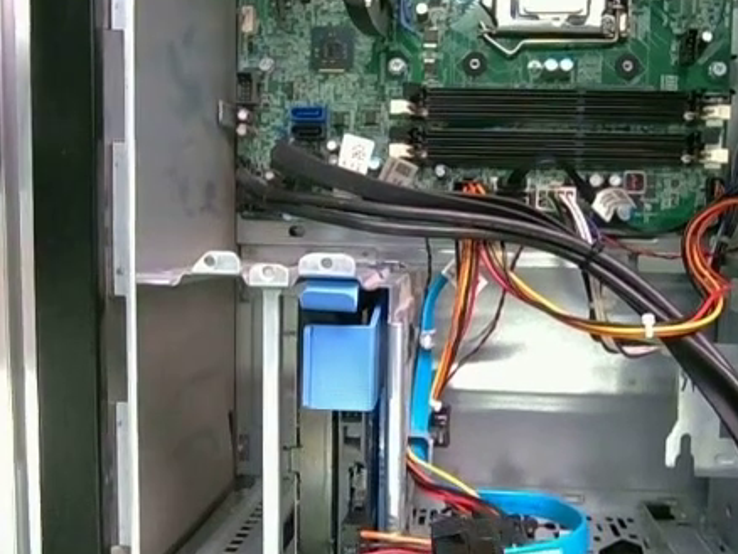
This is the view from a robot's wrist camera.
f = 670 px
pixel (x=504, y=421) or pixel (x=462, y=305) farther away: Pixel (x=504, y=421).
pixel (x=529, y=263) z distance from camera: 35 cm.
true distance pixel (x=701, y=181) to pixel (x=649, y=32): 8 cm.
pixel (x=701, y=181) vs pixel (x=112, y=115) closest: Pixel (x=112, y=115).
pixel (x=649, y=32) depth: 31 cm.
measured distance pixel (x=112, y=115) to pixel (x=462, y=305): 15 cm.
